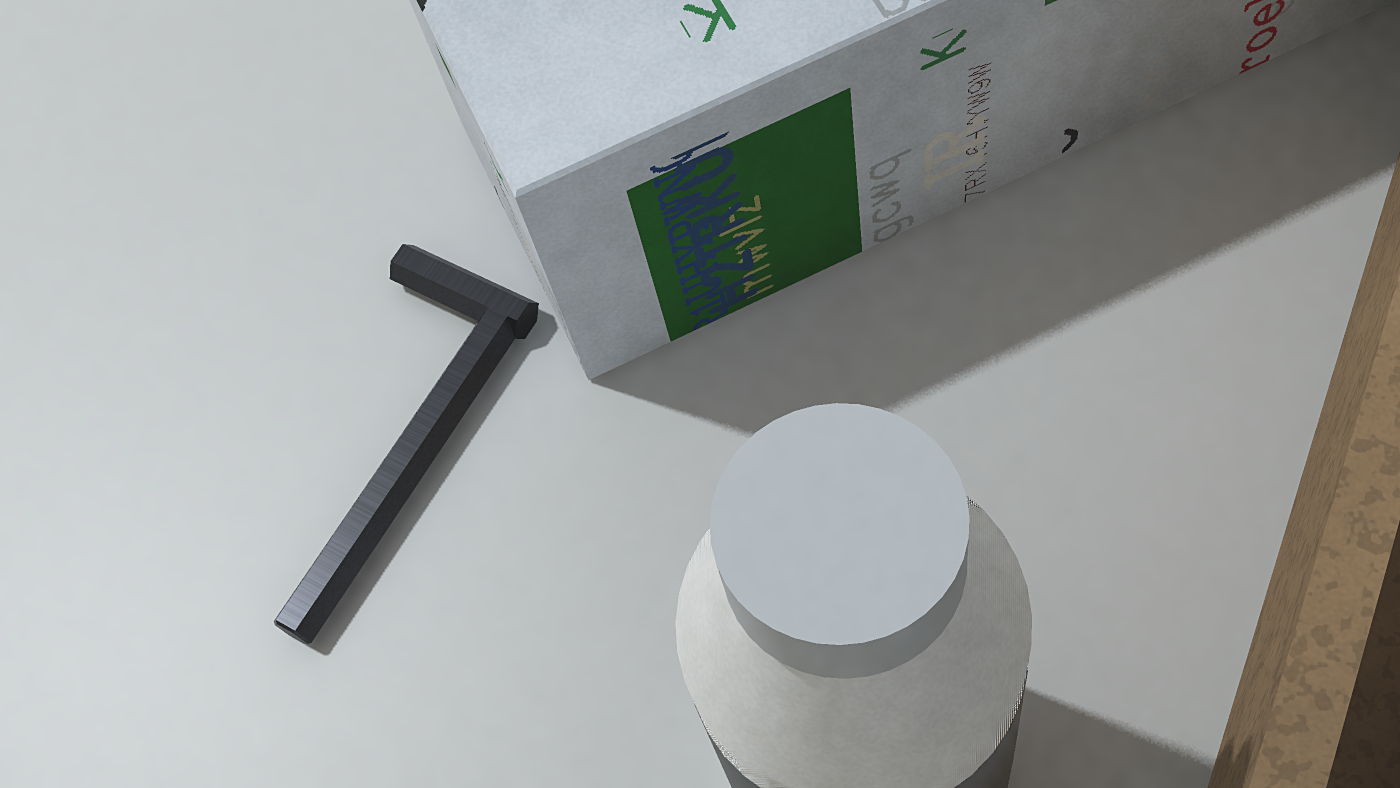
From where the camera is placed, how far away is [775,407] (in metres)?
0.335

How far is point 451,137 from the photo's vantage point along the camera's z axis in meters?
0.374

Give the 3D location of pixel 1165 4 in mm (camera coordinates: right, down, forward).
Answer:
(87, -73, 320)

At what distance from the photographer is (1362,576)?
23.0 cm

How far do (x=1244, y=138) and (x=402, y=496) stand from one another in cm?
18.4

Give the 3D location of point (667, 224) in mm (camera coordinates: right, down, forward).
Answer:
(-6, -30, 308)

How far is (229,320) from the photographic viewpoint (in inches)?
14.17

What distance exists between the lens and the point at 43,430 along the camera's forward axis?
0.354m

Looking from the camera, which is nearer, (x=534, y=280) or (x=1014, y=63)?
(x=1014, y=63)

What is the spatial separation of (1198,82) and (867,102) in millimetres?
87

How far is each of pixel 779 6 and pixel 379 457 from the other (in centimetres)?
12.1

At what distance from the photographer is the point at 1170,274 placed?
338mm

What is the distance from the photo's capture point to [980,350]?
13.21 inches

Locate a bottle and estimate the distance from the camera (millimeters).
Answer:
[853,613], 193 millimeters

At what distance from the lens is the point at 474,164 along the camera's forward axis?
0.370 metres

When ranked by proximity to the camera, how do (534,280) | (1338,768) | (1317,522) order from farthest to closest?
(534,280), (1338,768), (1317,522)

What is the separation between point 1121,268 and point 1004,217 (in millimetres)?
26

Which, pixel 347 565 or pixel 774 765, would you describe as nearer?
pixel 774 765
